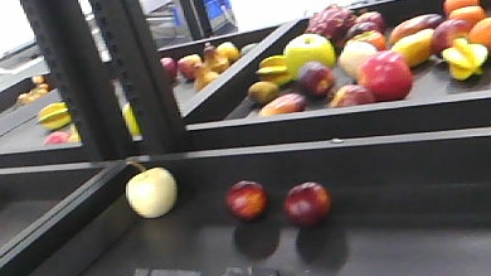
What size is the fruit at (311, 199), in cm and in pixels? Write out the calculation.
Real size ≈ 6.4 cm
Edges: (291, 220), (324, 187)
Size in pixels = √((324 - 291)² + (220 - 187)²) = 47 px
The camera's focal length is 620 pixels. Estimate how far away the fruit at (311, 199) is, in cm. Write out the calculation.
Depth = focal length × real size / size in pixels = 620 × 6.4 / 47 = 84.4 cm
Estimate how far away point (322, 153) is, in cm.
91.9
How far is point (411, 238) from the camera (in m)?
0.755
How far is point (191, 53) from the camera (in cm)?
193.2
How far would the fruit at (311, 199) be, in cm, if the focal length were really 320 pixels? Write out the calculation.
Depth = focal length × real size / size in pixels = 320 × 6.4 / 47 = 43.6 cm
